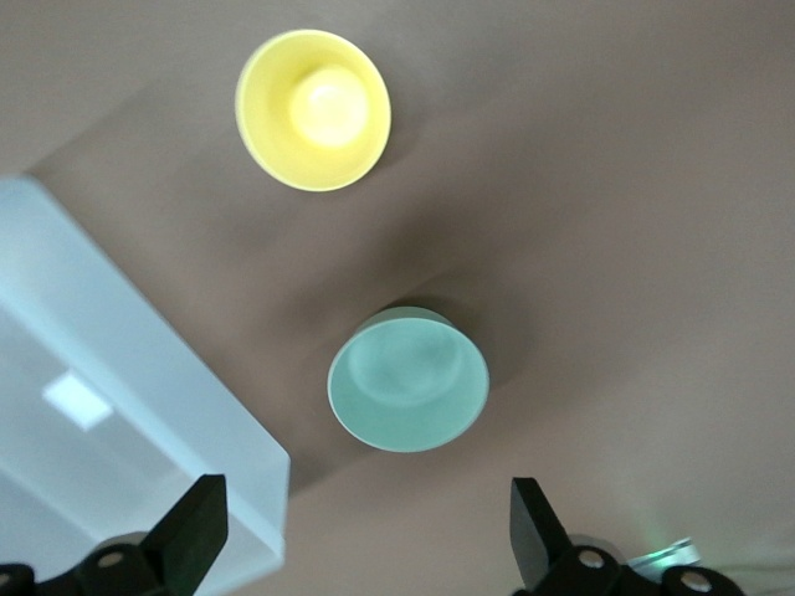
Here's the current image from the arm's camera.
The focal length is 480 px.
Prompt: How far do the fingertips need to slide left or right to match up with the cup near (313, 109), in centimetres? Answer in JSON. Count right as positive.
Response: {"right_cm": -4.8}

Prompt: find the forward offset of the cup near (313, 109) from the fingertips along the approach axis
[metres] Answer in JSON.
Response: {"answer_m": 0.167}

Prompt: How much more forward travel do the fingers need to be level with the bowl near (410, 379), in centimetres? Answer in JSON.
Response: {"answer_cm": 24.9}

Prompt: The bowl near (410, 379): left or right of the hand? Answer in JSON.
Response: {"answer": "right"}

